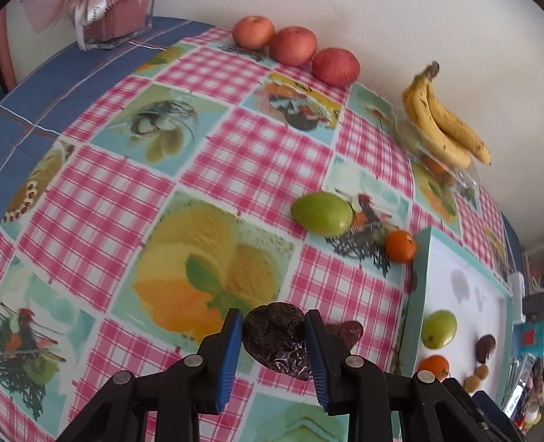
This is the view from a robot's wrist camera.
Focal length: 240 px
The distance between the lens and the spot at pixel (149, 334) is 138 mm.
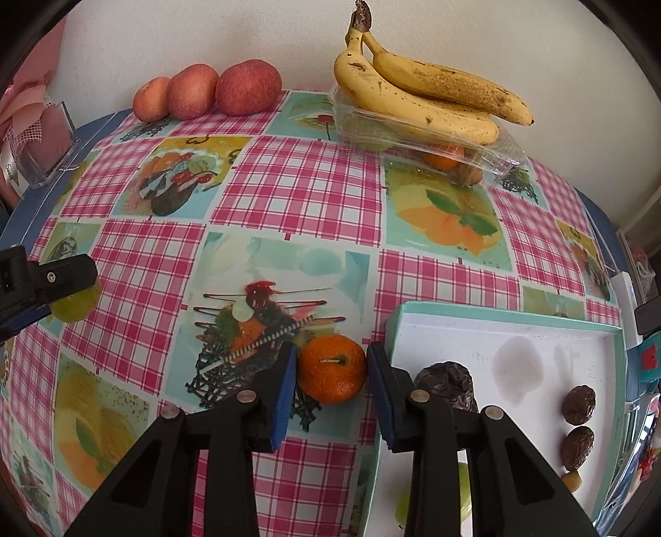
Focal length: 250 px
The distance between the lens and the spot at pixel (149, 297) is 141 mm.
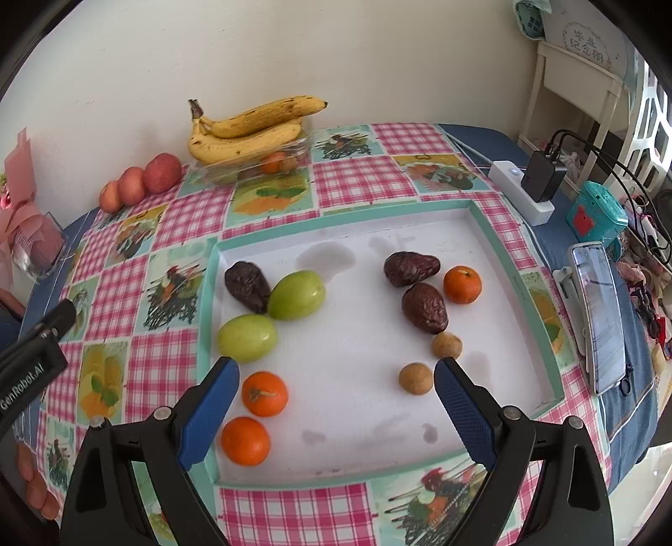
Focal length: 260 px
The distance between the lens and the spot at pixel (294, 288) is 201 mm.
